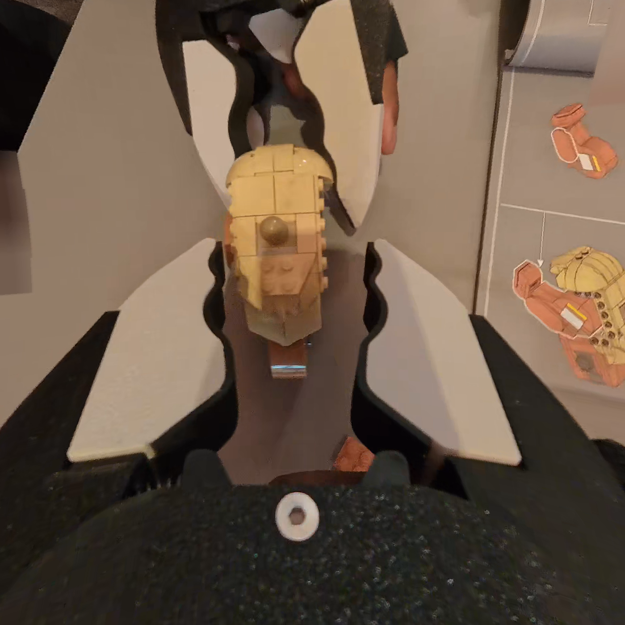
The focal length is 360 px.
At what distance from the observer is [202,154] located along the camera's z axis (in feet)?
0.56

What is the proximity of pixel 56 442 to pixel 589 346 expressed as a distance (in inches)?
9.01

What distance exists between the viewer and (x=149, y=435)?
0.07 metres

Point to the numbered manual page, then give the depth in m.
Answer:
[610, 257], 0.200 m

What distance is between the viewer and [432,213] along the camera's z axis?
210mm

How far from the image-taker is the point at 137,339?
82 mm

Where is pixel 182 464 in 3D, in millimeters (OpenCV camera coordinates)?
(-25, 28, 70)

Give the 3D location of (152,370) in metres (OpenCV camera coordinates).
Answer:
(-0.034, 0.012, 0.076)

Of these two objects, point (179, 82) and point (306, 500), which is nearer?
point (306, 500)

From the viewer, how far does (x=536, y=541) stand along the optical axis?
0.188 feet

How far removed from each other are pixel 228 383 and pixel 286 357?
0.347 feet

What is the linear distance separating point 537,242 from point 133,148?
25.5 centimetres

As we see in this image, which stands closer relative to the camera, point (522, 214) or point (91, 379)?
point (91, 379)

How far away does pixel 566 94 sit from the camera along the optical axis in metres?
0.21

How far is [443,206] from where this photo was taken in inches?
8.28

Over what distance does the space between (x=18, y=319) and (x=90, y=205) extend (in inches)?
3.24

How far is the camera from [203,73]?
0.490 feet

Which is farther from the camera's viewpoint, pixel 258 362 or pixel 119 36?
pixel 119 36
